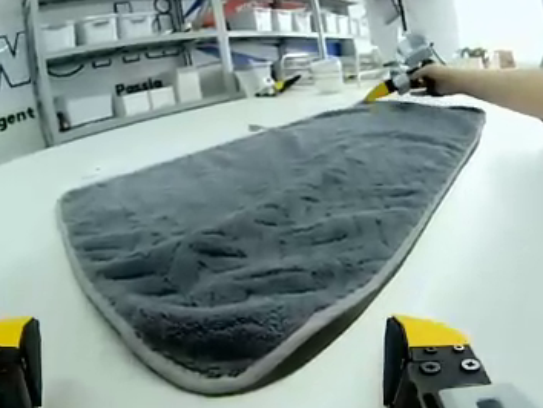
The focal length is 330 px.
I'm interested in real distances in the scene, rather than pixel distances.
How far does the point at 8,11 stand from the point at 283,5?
3.34m

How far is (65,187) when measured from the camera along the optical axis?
0.39m

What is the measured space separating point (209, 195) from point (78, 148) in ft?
2.15

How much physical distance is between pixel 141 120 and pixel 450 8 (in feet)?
19.03

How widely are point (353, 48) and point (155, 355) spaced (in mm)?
5275

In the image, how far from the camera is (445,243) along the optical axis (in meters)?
0.18

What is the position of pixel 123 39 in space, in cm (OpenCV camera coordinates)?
(-108.1, -125.2, 203.9)

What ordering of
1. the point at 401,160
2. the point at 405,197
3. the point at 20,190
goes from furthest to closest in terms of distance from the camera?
the point at 20,190, the point at 401,160, the point at 405,197

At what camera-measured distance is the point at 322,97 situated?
105.8cm

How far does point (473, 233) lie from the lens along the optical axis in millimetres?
186

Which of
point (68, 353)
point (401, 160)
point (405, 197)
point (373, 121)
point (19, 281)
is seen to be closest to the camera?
point (68, 353)

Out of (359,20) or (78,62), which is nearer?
(78,62)

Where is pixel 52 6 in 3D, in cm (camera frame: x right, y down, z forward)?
(-172.7, -162.6, 184.3)

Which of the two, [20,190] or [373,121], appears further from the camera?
[373,121]

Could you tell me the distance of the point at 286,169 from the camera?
0.33m

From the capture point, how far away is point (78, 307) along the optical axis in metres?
0.15

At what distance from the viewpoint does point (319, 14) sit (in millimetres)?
3434

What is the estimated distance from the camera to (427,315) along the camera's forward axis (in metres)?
0.13

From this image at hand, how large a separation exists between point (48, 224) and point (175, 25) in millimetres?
3130

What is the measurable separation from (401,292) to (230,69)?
269.1cm

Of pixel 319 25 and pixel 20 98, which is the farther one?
pixel 319 25

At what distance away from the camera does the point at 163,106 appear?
8.117ft

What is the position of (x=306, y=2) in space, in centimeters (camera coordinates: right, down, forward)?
(59.8, -275.6, 388.2)
